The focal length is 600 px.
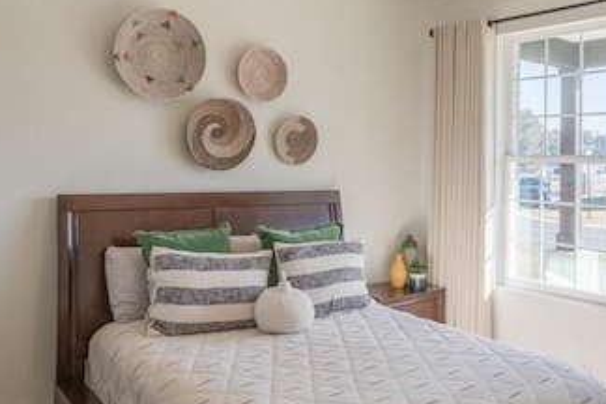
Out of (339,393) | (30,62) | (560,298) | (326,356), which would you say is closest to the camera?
(339,393)

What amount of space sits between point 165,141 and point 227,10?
2.69ft

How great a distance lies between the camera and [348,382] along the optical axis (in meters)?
2.14

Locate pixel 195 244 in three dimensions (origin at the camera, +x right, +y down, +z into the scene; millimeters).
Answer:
(-505, 195, 3054)

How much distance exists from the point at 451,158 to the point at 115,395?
245 cm

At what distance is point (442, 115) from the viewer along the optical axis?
4001 mm

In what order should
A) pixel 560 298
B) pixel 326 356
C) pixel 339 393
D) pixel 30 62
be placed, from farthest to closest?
pixel 560 298 → pixel 30 62 → pixel 326 356 → pixel 339 393

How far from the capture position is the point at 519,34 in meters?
3.62

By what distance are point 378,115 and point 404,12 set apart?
0.79m

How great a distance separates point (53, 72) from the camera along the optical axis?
299 centimetres

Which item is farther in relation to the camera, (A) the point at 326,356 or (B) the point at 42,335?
(B) the point at 42,335

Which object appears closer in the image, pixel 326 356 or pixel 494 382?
pixel 494 382

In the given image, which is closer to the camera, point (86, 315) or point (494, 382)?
point (494, 382)

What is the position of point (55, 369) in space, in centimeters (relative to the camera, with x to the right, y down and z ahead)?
(-113, 77, 308)

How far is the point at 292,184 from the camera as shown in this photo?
3.70m

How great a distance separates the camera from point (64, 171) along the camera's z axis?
3.06m

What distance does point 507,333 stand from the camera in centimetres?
373

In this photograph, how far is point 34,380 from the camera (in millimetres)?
3086

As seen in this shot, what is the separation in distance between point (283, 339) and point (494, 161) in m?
1.98

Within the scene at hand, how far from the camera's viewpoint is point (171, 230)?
10.6 feet

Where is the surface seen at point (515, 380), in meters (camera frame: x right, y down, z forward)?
(0.75, 0.62, 2.08)

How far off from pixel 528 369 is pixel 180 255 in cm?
157

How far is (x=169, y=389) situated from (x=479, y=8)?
9.86ft
